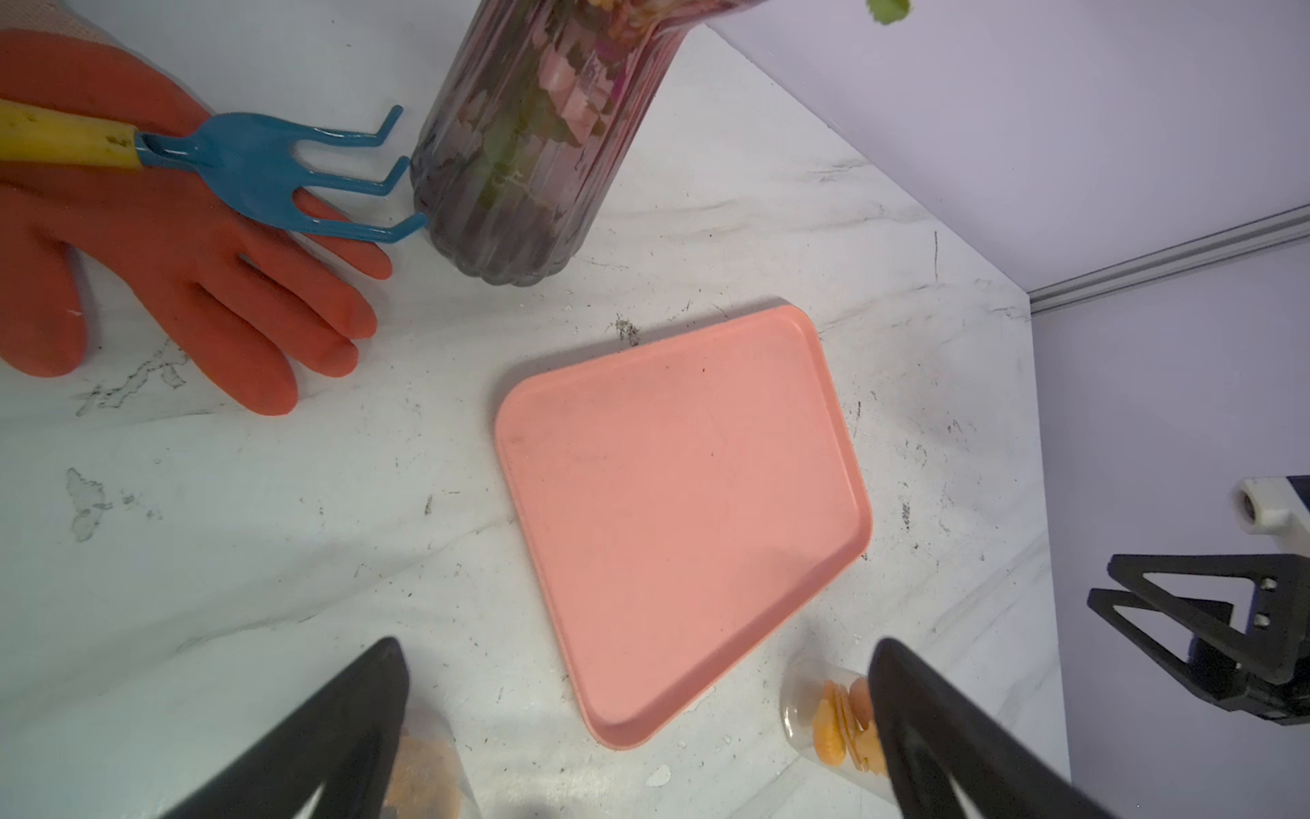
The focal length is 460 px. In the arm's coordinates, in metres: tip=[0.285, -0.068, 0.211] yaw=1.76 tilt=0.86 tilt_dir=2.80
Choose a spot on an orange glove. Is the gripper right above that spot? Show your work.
Orange glove: pixel (176, 268)
Where the gripper would land: (468, 579)
Offset right in the picture ~ -0.137 m
Offset up in the picture ~ 0.129 m
Picture right, in the arm's axes = (cos(yaw), sin(yaw)) = (cos(1.76), sin(1.76)) = (-0.188, 0.982)
Picture up, in the arm's axes = (-sin(yaw), cos(yaw)) = (-0.982, -0.188)
Move = offset right * picture right + offset up * picture up = -0.137 * (-0.188, 0.982) + 0.129 * (-0.982, -0.188) = (-0.101, -0.159) m
Target = tip + move = (0.285, -0.068) + (-0.101, -0.159) = (0.184, -0.227) m
Distance to move = sqrt((-0.101)**2 + (-0.159)**2) = 0.188 m
Lined up (within 0.02 m)? 0.188 >= 0.02, so no
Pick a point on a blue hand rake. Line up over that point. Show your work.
Blue hand rake: pixel (261, 162)
Where the gripper would land: (468, 579)
Offset right in the picture ~ -0.117 m
Offset up in the picture ~ 0.189 m
Picture right, in the arm's axes = (cos(yaw), sin(yaw)) = (cos(1.76), sin(1.76)) = (-0.188, 0.982)
Picture up, in the arm's axes = (-sin(yaw), cos(yaw)) = (-0.982, -0.188)
Move = offset right * picture right + offset up * picture up = -0.117 * (-0.188, 0.982) + 0.189 * (-0.982, -0.188) = (-0.164, -0.150) m
Target = tip + move = (0.285, -0.068) + (-0.164, -0.150) = (0.121, -0.218) m
Distance to move = sqrt((-0.164)**2 + (-0.150)**2) = 0.222 m
Already lined up (within 0.02 m)? 0.222 >= 0.02, so no
